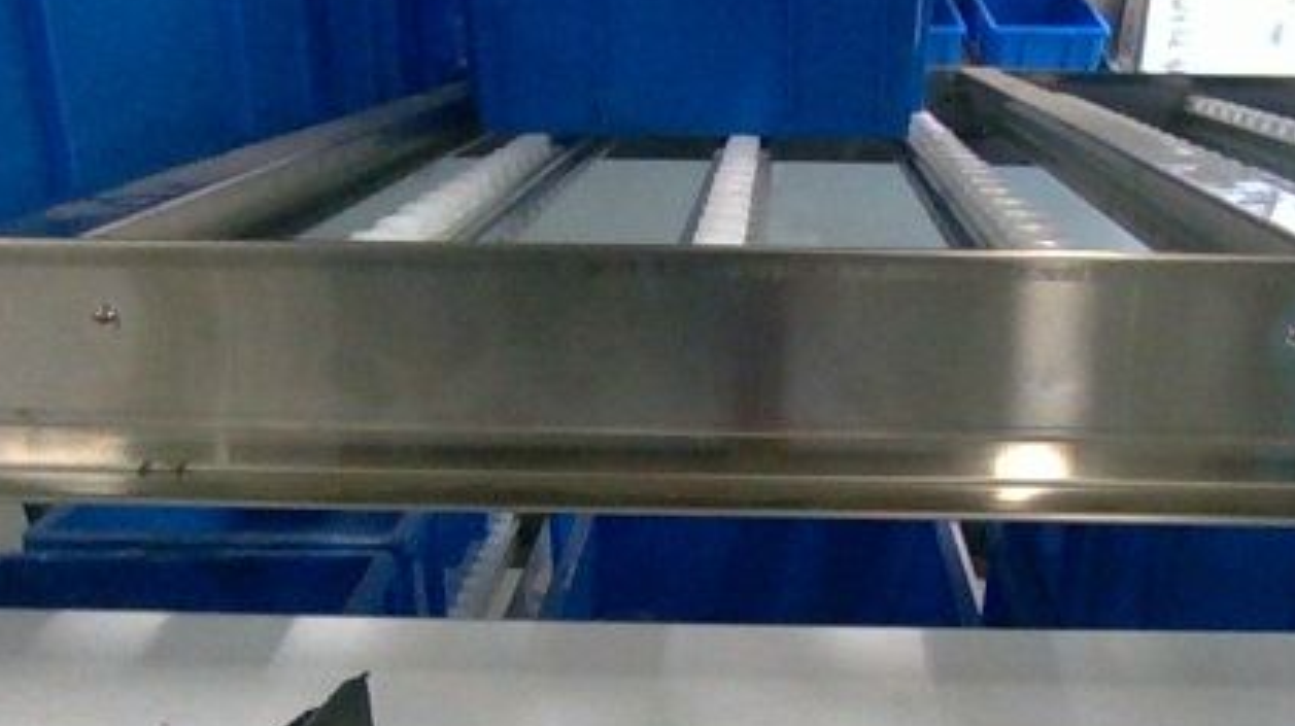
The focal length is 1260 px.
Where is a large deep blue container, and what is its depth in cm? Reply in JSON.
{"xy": [771, 10], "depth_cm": 85.9}
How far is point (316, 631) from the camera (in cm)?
50.4
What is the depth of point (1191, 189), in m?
0.57
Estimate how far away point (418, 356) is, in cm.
41.7
